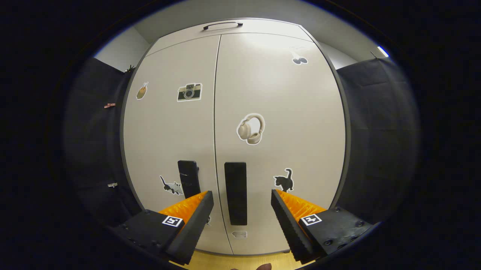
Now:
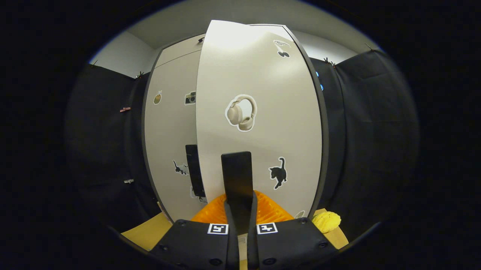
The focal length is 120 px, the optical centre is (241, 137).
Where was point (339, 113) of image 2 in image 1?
hidden
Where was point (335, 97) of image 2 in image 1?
hidden
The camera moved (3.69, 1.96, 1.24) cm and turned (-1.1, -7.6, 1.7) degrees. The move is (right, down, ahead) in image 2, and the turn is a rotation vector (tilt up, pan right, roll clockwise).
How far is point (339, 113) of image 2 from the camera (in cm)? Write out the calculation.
Match in image 1: hidden, so can't triangulate
Estimated depth ≈ 62.7 cm
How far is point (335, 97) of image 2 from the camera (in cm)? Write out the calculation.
Match in image 1: hidden, so can't triangulate
Estimated depth ≈ 61.5 cm
